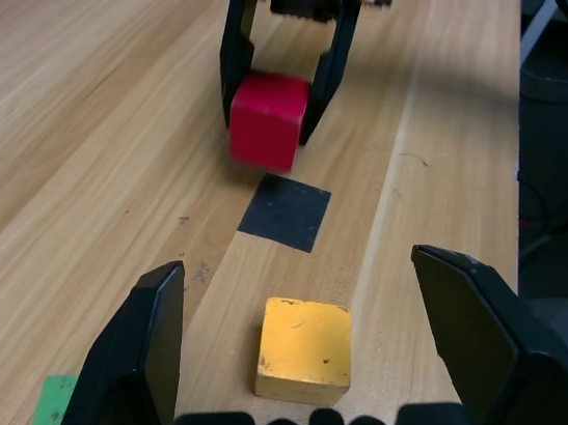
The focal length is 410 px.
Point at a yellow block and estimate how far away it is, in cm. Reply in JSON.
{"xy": [303, 349], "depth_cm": 17.9}
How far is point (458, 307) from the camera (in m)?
0.097
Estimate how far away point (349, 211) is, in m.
0.273
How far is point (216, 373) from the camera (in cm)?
21.1
